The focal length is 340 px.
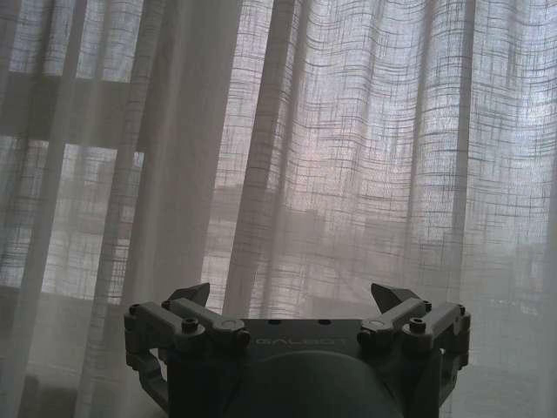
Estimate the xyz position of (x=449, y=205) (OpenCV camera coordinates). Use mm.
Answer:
(208, -9, 401)

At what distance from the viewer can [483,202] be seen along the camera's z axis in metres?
0.46

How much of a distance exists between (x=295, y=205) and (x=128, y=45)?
1.123 ft

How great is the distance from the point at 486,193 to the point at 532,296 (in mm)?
146

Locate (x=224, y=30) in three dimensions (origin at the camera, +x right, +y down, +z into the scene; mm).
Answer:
(-73, -269, 501)

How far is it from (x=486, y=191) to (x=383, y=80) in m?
0.21

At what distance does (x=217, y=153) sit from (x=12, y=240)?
0.30 metres

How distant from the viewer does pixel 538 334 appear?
435 mm

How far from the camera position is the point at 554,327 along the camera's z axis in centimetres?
42.5

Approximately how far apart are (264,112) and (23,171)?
33.7cm

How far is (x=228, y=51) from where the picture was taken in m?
0.50

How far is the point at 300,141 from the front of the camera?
48.6 centimetres

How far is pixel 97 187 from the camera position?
48.4 cm

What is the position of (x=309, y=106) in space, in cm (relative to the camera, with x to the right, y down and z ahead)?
(5.1, -15.2, 49.0)

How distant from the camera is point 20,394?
462 mm

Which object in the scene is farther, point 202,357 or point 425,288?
point 425,288

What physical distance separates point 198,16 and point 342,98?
243 millimetres

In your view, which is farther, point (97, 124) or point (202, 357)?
point (97, 124)

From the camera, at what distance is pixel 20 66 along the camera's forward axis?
48.1cm

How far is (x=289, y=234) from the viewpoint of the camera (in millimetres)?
457

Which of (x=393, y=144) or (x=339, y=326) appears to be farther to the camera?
(x=393, y=144)
